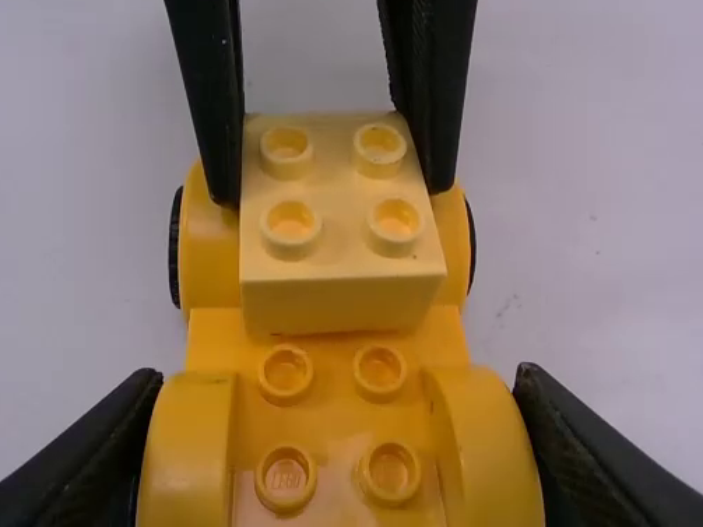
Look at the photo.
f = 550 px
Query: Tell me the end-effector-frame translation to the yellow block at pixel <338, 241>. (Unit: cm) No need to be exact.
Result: 0 cm right, 3 cm up, 1 cm forward
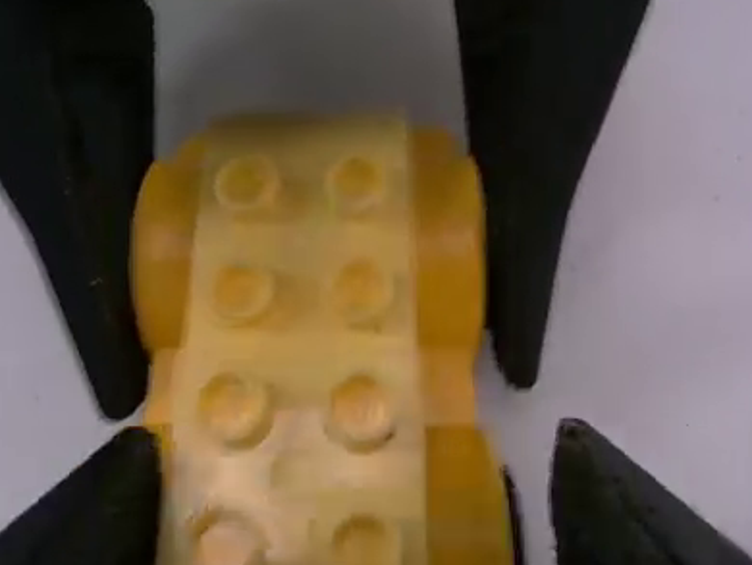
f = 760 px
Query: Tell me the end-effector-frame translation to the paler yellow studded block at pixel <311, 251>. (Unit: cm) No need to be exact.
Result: 1 cm left, 2 cm up, 2 cm forward
